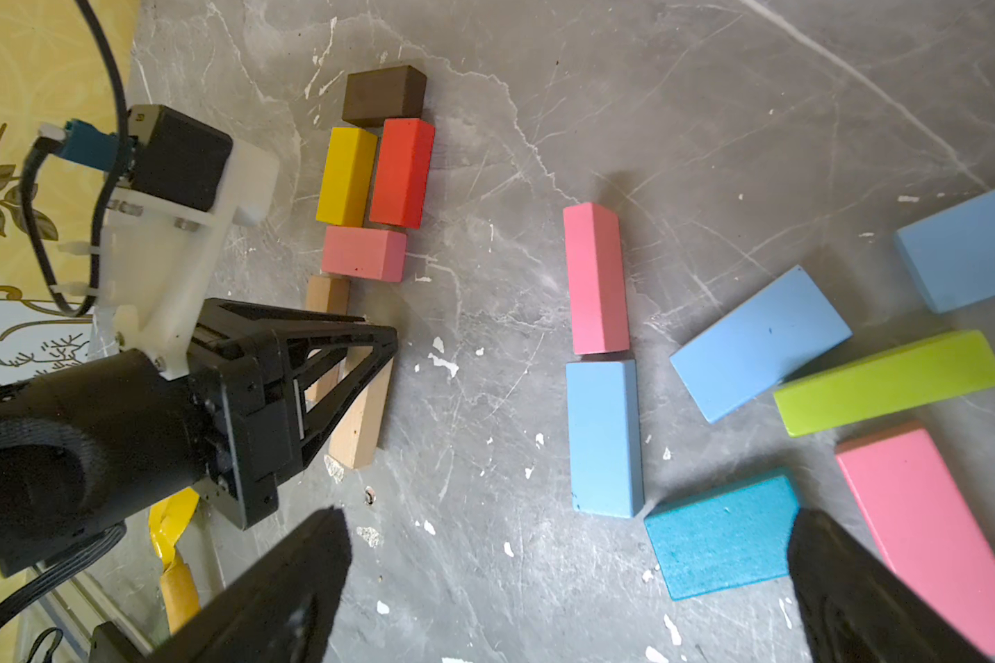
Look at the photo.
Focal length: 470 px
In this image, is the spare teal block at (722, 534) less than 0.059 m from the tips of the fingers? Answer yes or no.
No.
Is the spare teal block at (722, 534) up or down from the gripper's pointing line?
Down.
